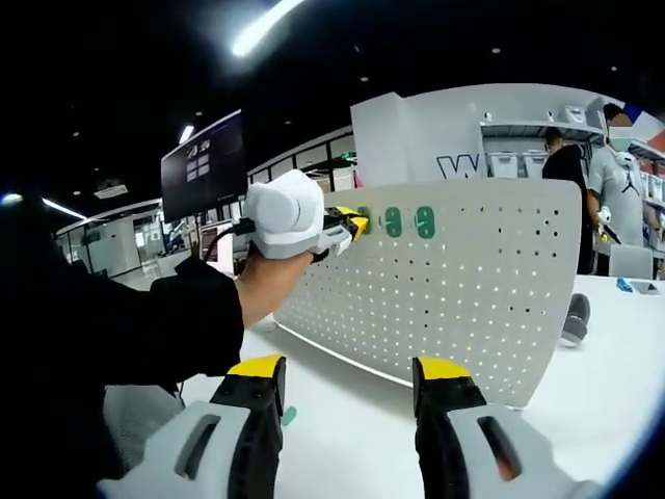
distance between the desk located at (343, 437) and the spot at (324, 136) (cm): 451
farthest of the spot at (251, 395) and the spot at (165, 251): spot at (165, 251)
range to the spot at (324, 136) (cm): 390
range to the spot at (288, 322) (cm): 61
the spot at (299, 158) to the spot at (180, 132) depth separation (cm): 232
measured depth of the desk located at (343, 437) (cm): 27
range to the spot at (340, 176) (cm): 401
